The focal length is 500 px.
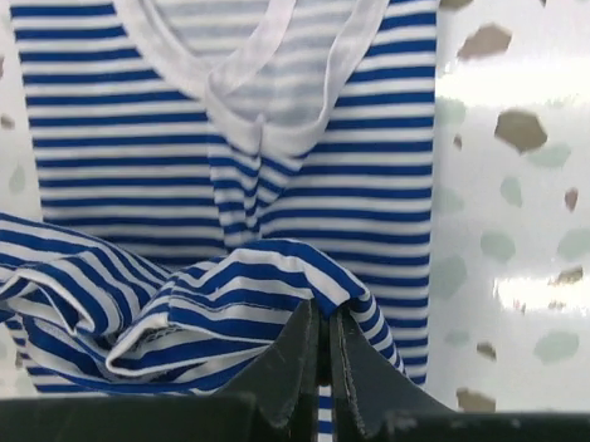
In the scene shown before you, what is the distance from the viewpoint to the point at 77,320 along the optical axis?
0.18 metres

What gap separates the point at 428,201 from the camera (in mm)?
208

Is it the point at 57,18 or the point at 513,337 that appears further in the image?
the point at 57,18

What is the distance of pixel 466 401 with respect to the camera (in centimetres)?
22.5

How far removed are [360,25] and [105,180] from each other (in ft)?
0.46

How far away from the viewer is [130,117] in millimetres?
239

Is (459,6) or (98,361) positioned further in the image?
(459,6)

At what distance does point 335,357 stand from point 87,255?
132 millimetres

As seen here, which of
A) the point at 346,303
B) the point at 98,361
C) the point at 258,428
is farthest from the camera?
the point at 98,361

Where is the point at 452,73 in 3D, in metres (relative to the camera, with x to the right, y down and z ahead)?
(0.065, -0.060, 0.203)

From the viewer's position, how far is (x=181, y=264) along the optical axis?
24.4cm

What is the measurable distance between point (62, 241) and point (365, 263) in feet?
0.41

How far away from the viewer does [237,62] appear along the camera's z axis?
0.22 meters

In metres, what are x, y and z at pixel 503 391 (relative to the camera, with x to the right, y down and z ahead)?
(0.098, 0.080, 0.220)

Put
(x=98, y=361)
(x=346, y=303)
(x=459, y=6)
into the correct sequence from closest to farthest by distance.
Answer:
1. (x=346, y=303)
2. (x=98, y=361)
3. (x=459, y=6)

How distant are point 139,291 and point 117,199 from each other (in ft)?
0.23

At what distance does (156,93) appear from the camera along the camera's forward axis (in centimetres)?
23.4

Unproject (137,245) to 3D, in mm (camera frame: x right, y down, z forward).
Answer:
(-77, 12, 248)

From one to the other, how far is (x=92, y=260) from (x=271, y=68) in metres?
0.11

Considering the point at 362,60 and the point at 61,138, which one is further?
the point at 61,138

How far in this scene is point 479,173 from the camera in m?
0.21

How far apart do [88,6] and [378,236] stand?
16.7 centimetres

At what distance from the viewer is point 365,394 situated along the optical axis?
0.08 meters
